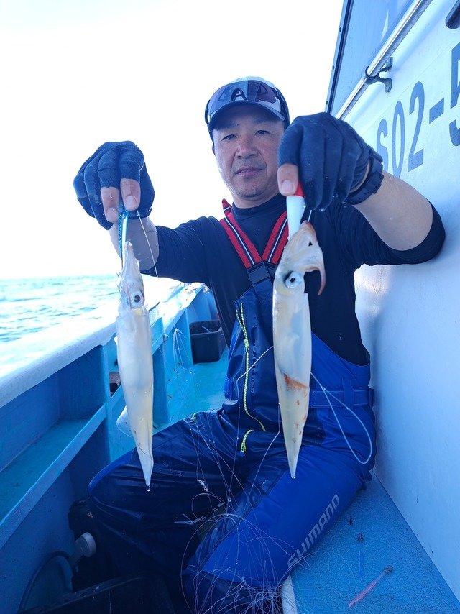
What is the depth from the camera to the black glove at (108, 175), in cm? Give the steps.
Edge pixels: (108, 141), (133, 218)
Physical span across the line of sight ≈ 9.6 cm
Apparent span = √((133 − 108)² + (218 − 141)²) = 81 px
Focal length ≈ 430 px
Distance = focal length × physical span ÷ apparent span = 430 × 9.6 ÷ 81 = 51.0 cm
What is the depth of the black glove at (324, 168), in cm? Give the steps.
Edge pixels: (278, 161), (382, 161)
Physical span across the line of sight ≈ 11.4 cm
Apparent span = 382 − 278 = 104 px
Distance = focal length × physical span ÷ apparent span = 430 × 11.4 ÷ 104 = 47.1 cm
